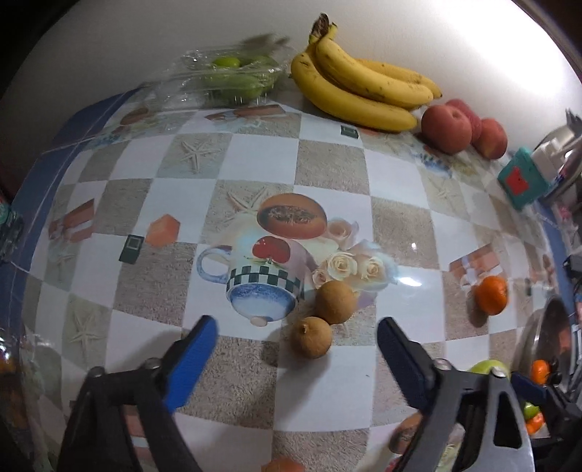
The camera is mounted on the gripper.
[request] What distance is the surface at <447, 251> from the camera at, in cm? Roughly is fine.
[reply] 18
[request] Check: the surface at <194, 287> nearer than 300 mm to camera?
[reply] Yep
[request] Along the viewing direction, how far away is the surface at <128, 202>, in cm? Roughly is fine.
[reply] 16
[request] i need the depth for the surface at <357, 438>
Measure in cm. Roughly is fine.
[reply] 11
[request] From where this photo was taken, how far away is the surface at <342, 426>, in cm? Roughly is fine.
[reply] 12
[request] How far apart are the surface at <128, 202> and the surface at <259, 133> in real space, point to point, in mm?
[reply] 147
